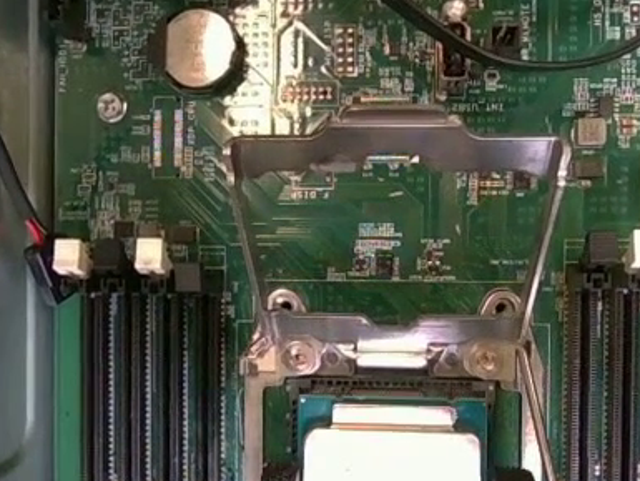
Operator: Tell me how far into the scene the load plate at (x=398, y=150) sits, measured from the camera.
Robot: 4.6 inches.
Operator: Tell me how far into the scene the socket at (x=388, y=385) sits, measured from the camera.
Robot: 6.3 inches.
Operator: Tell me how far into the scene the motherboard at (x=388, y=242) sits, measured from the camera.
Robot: 6.6 inches.
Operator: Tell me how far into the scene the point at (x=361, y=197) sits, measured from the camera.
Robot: 6.7 inches.
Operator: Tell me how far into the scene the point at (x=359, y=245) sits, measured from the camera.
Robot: 6.6 inches.
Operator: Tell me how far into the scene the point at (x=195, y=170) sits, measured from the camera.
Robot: 6.9 inches.
